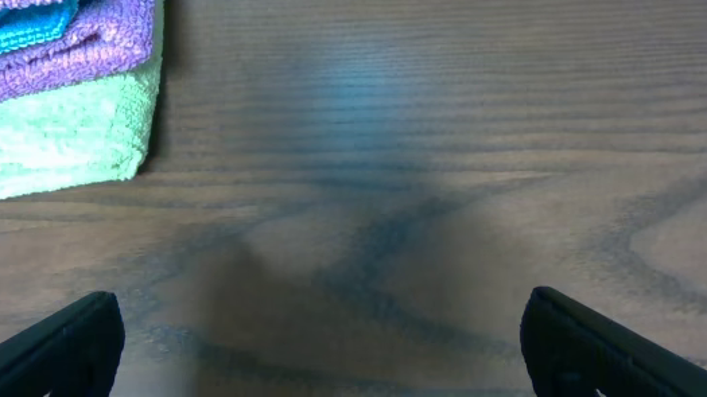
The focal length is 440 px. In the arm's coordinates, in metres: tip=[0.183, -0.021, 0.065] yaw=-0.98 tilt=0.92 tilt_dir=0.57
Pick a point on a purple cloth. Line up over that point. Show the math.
Purple cloth: at (103, 46)
Where the gripper would land: (304, 337)
Gap right in the image ≈ -0.083 m
Gap up in the image ≈ 0.101 m
Image right, in the arm's axes = (cos(yaw), sin(yaw)) = (cos(-0.98), sin(-0.98)) = (0.557, -0.830)
Image up, in the arm's axes = (-sin(yaw), cos(yaw)) = (0.830, 0.557)
Move = gap right * image right + gap up * image up = -0.083 * (0.557, -0.830) + 0.101 * (0.830, 0.557) = (0.038, 0.125) m
Target = tip + move = (0.183, -0.021) + (0.038, 0.125) = (0.221, 0.104) m
Length of the move = sqrt(0.038^2 + 0.125^2) = 0.131 m
Lined up before moving (within 0.02 m)? 0.131 >= 0.02, so no
